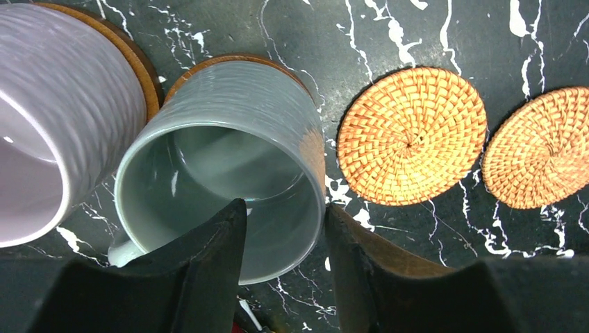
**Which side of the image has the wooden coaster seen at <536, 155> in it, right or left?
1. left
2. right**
2. right

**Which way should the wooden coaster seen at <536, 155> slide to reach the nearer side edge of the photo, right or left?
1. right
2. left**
1. right

